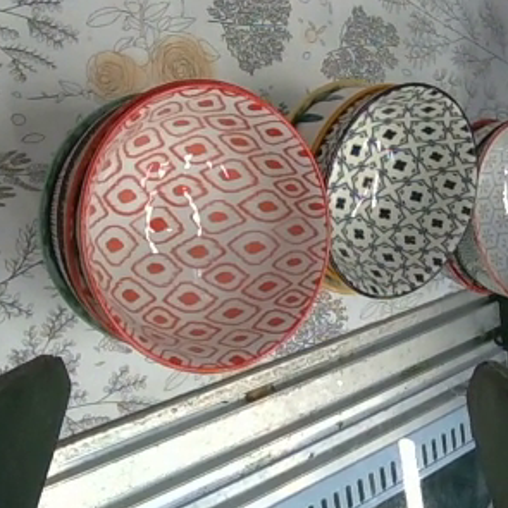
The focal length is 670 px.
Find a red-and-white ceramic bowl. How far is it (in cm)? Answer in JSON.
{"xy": [202, 219], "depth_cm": 32.2}
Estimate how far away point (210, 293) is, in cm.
31.8
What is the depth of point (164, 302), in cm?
30.6
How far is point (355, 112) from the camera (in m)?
0.33
